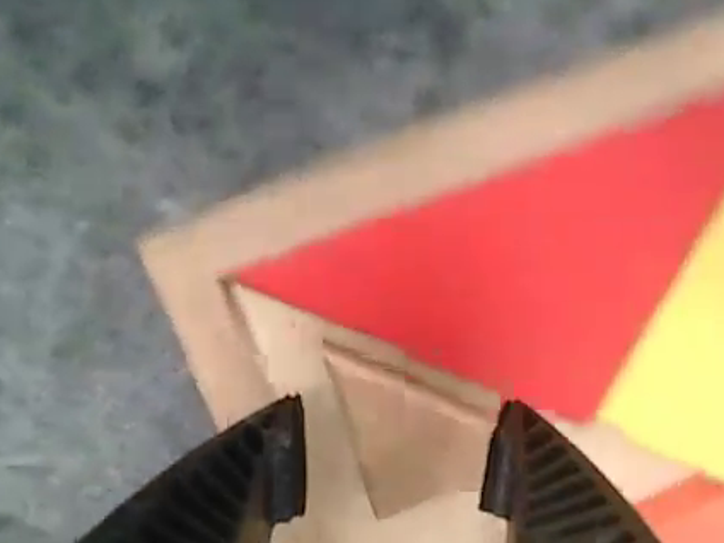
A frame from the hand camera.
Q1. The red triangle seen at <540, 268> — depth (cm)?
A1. 13.5

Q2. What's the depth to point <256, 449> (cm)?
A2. 11.1

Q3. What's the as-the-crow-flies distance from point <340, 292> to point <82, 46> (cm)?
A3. 5.3

